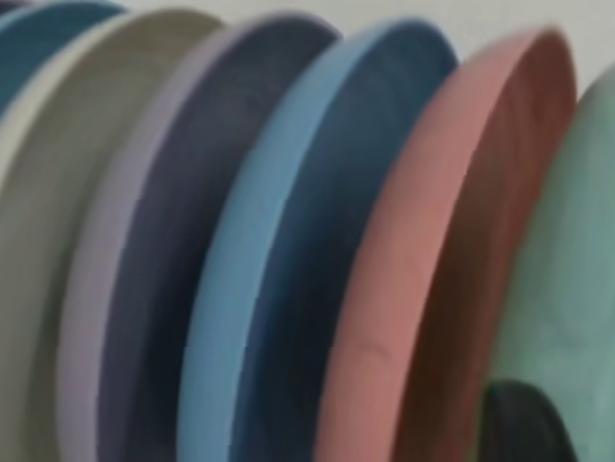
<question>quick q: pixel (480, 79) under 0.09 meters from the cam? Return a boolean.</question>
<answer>False</answer>
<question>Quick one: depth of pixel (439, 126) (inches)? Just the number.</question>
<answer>8.4</answer>
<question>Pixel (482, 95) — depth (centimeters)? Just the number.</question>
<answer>21.5</answer>
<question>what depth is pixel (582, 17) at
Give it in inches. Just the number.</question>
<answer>15.8</answer>
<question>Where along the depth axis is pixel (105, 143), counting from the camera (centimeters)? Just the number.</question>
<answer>27.9</answer>
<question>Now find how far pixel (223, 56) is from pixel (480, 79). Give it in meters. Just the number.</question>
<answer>0.080</answer>
